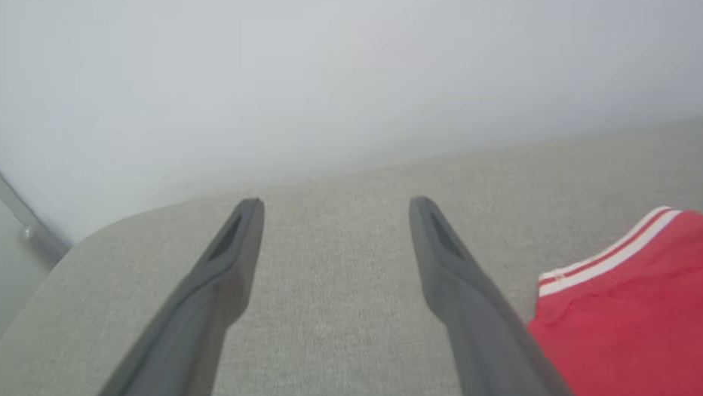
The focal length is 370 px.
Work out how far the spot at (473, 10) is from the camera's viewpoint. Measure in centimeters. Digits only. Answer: 49.0
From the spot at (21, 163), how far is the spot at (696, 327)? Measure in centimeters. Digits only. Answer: 85.4
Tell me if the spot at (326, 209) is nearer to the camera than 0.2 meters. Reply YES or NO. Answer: NO
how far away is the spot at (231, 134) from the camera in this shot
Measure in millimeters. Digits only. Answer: 583
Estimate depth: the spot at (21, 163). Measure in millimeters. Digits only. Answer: 594
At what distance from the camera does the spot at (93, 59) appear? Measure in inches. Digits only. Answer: 19.4
